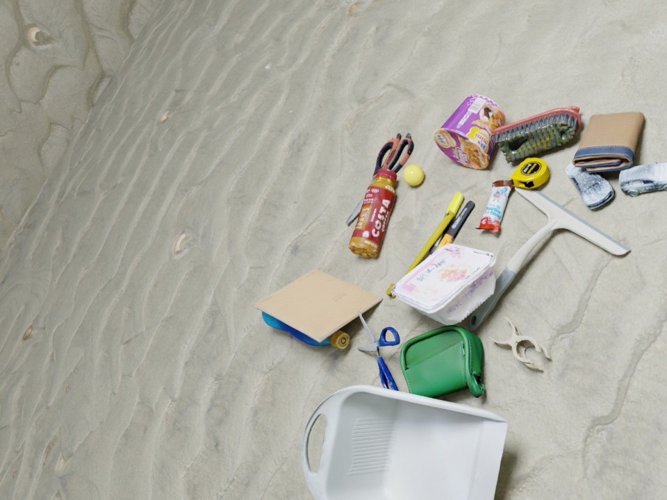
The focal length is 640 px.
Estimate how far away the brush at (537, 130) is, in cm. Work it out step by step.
Edge pixels: (496, 144), (580, 116)
Real span parallel to the image plane: about 15.1 cm
Span in the image = sqrt((580 - 496)^2 + (144 - 116)^2) = 89 px
Distance = focal length * real span / span in the image = 640 * 15.1 / 89 = 108.6 cm
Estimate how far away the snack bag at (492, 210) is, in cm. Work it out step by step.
Edge pixels: (508, 179), (492, 233)
Real span parallel to the image plane: about 9.5 cm
Span in the image = sqrt((508 - 492)^2 + (233 - 179)^2) = 56 px
Distance = focal length * real span / span in the image = 640 * 9.5 / 56 = 108.6 cm
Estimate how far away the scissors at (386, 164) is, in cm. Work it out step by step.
Edge pixels: (413, 144), (345, 222)
Real span parallel to the image plane: about 21.2 cm
Span in the image = sqrt((413 - 345)^2 + (222 - 144)^2) = 103 px
Distance = focal length * real span / span in the image = 640 * 21.2 / 103 = 131.7 cm
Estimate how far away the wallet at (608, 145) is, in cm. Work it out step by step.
Edge pixels: (574, 164), (642, 113)
Real span parallel to the image plane: about 13.2 cm
Span in the image = sqrt((642 - 574)^2 + (164 - 113)^2) = 85 px
Distance = focal length * real span / span in the image = 640 * 13.2 / 85 = 99.4 cm
